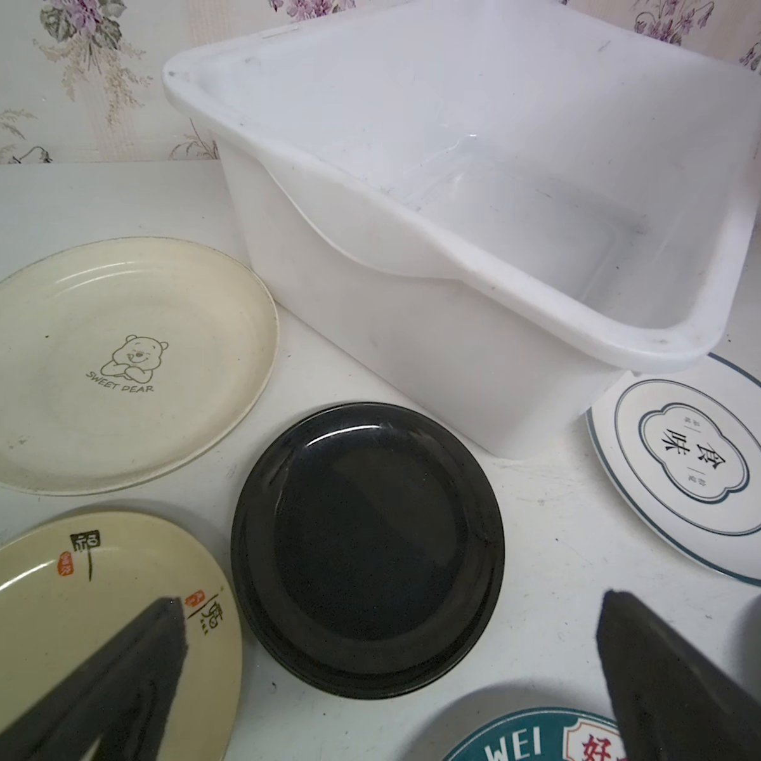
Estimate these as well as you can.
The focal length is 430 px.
[request] If the camera wanted to lean toward the bear-print cream plate near x=96, y=371, which way would it lean, right or left?
[reply] left
[request] Scanning sideways across the image, starting from which edge, left or right, would the bear-print cream plate near x=96, y=371 turn up sooner?
[reply] left
